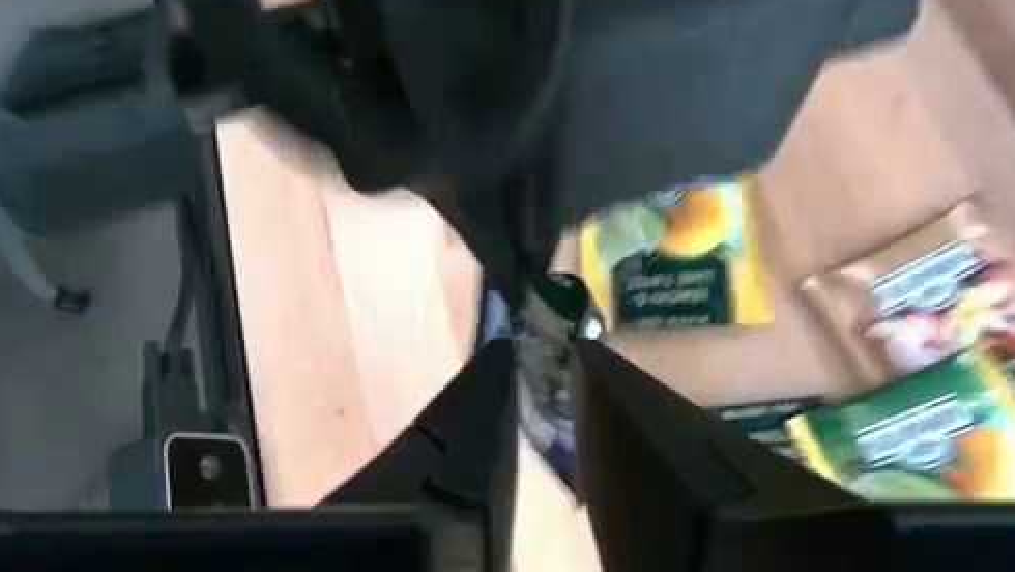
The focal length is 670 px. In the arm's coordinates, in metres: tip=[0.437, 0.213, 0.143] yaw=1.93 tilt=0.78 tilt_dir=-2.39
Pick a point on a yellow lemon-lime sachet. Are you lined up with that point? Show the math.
Yellow lemon-lime sachet: pixel (672, 251)
Going straight down, the gripper lands at: (663, 435)
Gap right in the picture ≈ 0.009 m
Gap up in the picture ≈ 0.066 m
Picture right, in the arm's axes = (cos(yaw), sin(yaw)) = (cos(1.93), sin(1.93)) = (-0.352, 0.936)
Picture up, in the arm's axes = (-sin(yaw), cos(yaw)) = (-0.936, -0.352)
Move = gap right × picture right + gap up × picture up = 0.009 × (-0.352, 0.936) + 0.066 × (-0.936, -0.352) = (-0.065, -0.015) m
Goal = tip + move = (0.437, 0.213) + (-0.065, -0.015) = (0.372, 0.198) m
Distance to move = √((-0.065)² + (-0.015)²) = 0.067 m
Lined up (within 0.02 m)? 0.067 ≥ 0.02, so no
